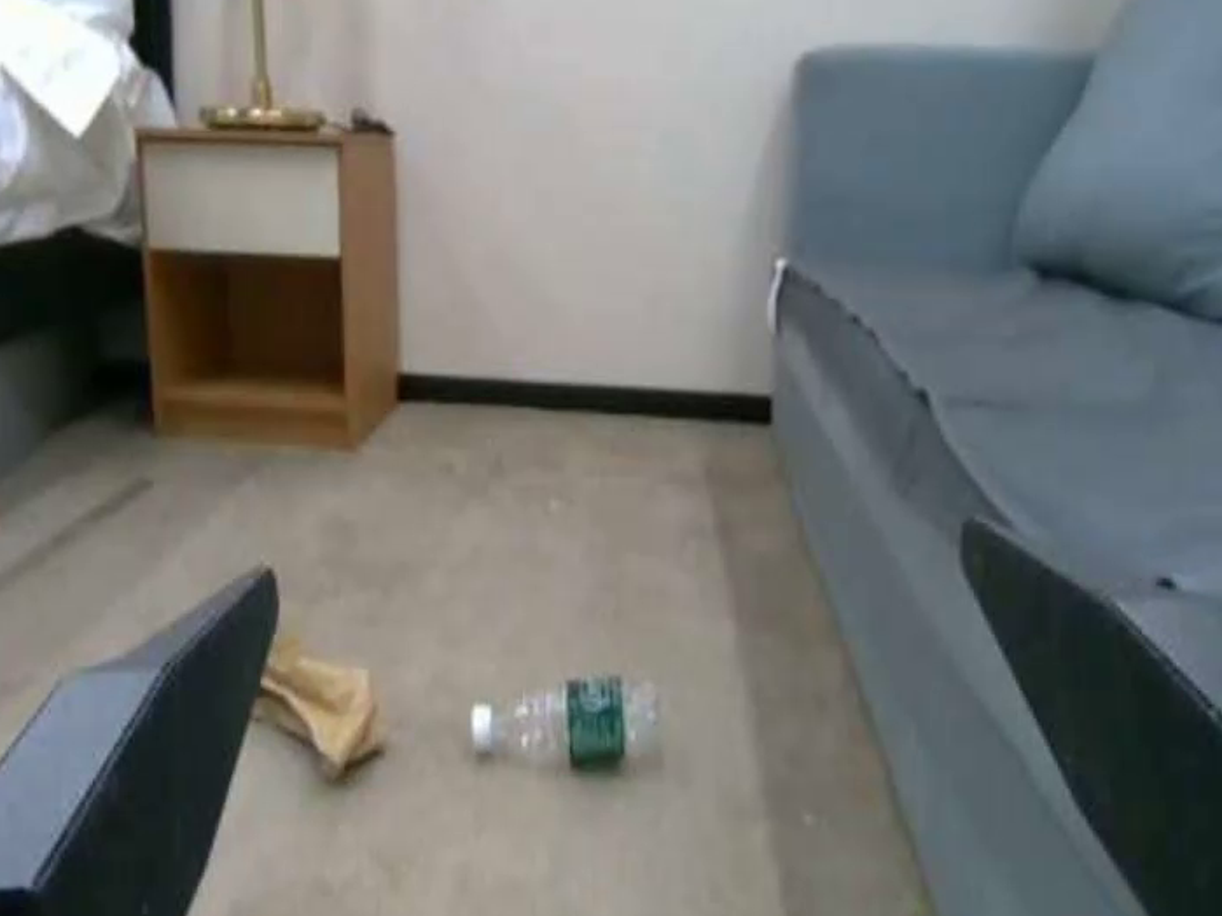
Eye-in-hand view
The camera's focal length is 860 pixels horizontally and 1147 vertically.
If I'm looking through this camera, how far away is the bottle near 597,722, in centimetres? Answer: 81.0
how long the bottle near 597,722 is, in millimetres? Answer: 183
